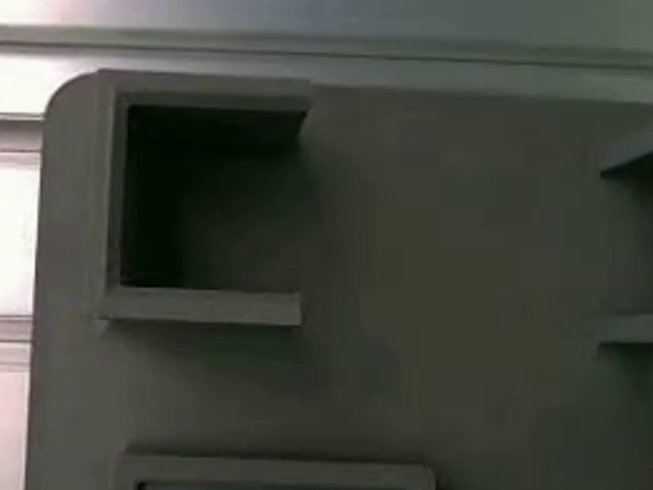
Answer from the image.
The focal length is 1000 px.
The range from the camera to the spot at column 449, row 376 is 0.192 m.
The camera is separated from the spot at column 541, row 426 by 0.194 m.
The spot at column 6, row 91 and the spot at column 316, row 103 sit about 0.061 m from each other.
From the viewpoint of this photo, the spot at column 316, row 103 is 0.194 m away.
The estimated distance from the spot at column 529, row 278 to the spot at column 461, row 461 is 0.037 m.
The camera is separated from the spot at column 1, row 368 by 0.188 m.
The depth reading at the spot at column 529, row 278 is 0.196 m.
